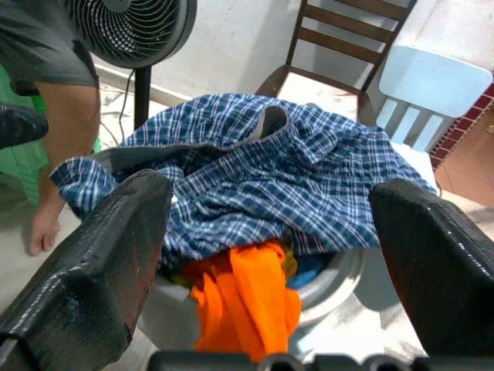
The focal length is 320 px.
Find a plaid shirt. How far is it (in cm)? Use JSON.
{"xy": [258, 175], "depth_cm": 39.1}
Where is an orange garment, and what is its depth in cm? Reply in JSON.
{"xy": [248, 309], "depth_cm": 28.3}
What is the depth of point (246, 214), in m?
0.346
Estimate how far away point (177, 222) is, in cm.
33.4
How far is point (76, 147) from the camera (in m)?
0.786
